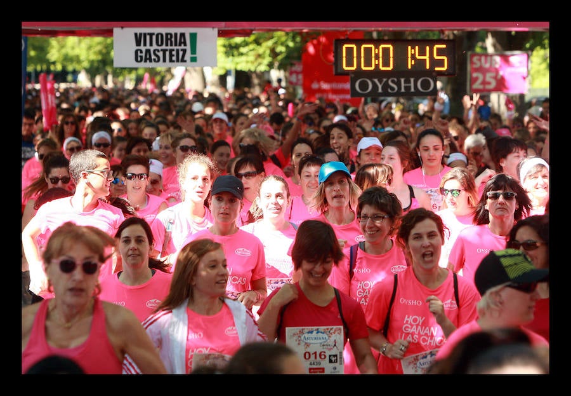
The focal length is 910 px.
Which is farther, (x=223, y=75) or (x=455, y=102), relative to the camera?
(x=223, y=75)

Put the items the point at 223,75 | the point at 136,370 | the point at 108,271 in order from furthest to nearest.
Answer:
the point at 223,75, the point at 108,271, the point at 136,370

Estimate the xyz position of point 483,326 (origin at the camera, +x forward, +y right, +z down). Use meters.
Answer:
(4.45, 0.96, 0.62)

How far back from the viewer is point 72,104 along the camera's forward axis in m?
34.7

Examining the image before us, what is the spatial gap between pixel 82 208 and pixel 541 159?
3829mm

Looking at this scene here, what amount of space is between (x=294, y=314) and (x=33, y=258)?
2381 millimetres

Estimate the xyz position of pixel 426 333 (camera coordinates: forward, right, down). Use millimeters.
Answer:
(5328, 824, 789)

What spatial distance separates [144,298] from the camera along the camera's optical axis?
5.91 meters

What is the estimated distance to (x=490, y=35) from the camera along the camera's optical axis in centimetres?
2277

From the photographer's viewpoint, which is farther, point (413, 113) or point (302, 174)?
point (413, 113)

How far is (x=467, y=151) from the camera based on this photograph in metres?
11.6

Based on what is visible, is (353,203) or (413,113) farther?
(413,113)

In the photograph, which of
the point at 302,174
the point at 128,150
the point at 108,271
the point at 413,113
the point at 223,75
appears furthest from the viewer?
the point at 223,75

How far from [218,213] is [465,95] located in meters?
11.7

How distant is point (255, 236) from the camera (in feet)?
21.9

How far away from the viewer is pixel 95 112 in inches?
898

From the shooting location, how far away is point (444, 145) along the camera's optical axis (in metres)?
10.9

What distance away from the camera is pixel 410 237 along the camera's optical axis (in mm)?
5570

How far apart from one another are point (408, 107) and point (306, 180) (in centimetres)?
2854

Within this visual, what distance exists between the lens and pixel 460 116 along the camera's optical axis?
21.6 metres

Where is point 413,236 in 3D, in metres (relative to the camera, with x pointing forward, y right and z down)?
(5.55, 0.78, 0.24)

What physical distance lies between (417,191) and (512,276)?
3.59 meters

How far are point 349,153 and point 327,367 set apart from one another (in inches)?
254
